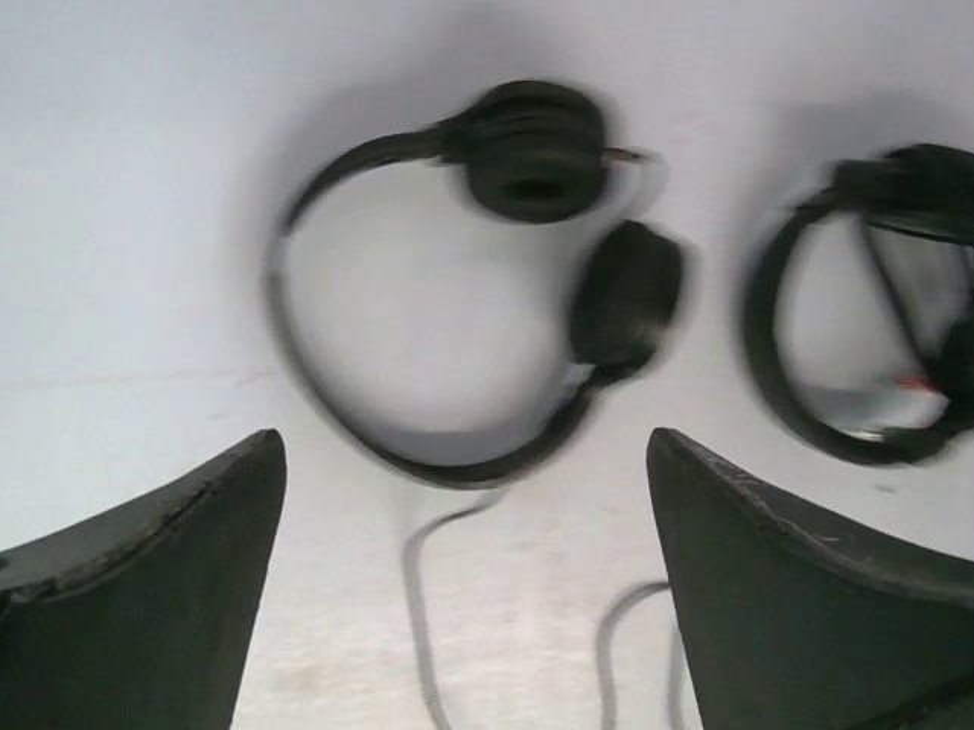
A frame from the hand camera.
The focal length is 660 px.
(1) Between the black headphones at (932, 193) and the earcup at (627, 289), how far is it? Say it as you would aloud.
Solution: eighteen centimetres
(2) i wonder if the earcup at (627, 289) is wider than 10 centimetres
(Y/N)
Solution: N
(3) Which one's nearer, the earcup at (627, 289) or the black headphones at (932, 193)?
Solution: the earcup
